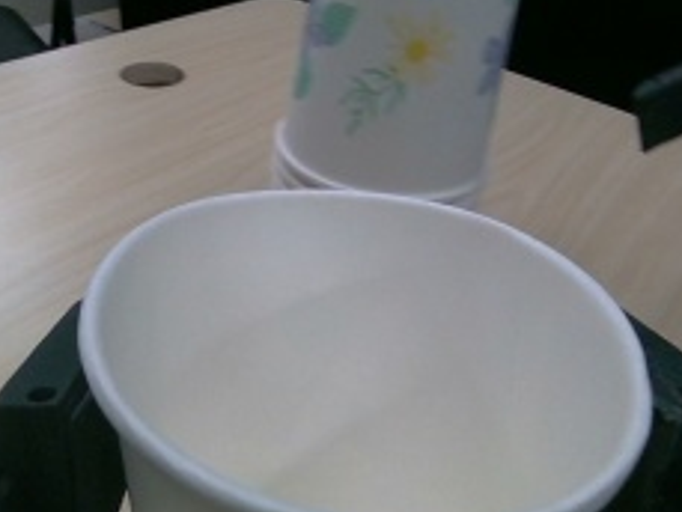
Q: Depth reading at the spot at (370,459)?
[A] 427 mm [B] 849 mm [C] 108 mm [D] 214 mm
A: [C]
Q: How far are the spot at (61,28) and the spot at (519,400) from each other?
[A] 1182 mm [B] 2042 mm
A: [A]
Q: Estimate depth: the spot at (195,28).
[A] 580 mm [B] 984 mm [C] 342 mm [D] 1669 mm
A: [A]
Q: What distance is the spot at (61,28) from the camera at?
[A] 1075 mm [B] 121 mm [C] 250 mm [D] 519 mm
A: [A]
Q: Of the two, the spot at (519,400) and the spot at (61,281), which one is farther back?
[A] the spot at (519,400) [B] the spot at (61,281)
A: [B]
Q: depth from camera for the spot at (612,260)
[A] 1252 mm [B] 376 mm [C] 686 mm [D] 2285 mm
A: [B]
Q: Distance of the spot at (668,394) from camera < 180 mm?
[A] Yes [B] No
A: [A]
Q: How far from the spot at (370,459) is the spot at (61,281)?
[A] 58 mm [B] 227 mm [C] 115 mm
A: [B]
